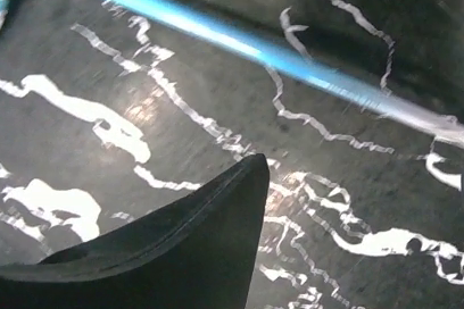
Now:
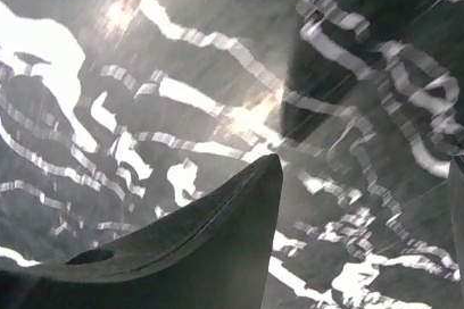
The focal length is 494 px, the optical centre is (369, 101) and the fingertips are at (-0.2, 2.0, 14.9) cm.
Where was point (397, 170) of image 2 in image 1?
[327, 255]
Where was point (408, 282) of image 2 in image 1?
out of view
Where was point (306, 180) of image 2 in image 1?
[266, 271]
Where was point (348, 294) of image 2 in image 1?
out of view
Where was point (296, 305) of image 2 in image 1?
out of view
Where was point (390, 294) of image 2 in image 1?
out of view
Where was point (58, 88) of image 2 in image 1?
[83, 232]
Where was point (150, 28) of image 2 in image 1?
[143, 184]
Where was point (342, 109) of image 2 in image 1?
[278, 218]
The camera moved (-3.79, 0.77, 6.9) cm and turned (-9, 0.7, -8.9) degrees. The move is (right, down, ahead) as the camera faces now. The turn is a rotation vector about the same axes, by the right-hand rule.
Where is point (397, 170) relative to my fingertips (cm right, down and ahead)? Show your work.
In image 1: (327, 255)
Lens distortion: small
Without the rotation = (327, 255) rotated by (9, -0.7, 8.9) degrees = (306, 165)
Shift in x = 306 − 397 = -91 px
Pixels from centre = 306 − 369 = -63 px
Depth = (focal length × move right − pixels from centre × move ahead) ÷ shift = (494 × (-3.79) − (-63) × 6.9) ÷ (-91) = (-1872.26 − (-434.7)) ÷ (-91) = -1437.56 ÷ (-91) = 15.8 cm
Right of the camera = (x − centre x) × depth ÷ focal length = (397 − 369) × 15.8 ÷ 494 = 0.9 cm
Down from the camera = (y − centre y) × depth ÷ focal length = (170 − 101) × 15.8 ÷ 494 = 2.2 cm
Offset = (right, down, depth) − fingertips = (0.9, 2.2, 15.8) − (-0.2, 2.0, 14.9) = (1.1, 0.2, 0.9) cm
Would closing now pinch that exact spot? yes
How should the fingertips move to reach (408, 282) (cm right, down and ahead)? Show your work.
In image 1: out of view, so can't triangulate
Depth ≈ 19.5 cm
Right of the camera = (x − centre x) × depth ÷ focal length = (408 − 369) × 19.5 ÷ 494 = 1.5 cm
Down from the camera = (y − centre y) × depth ÷ focal length = (282 − 101) × 19.5 ÷ 494 = 7.1 cm
Offset = (right, down, depth) − fingertips = (1.5, 7.1, 19.5) − (-0.2, 2.0, 14.9) = (1.7, 5.1, 4.6) cm
Would closing now pinch that exact spot? no
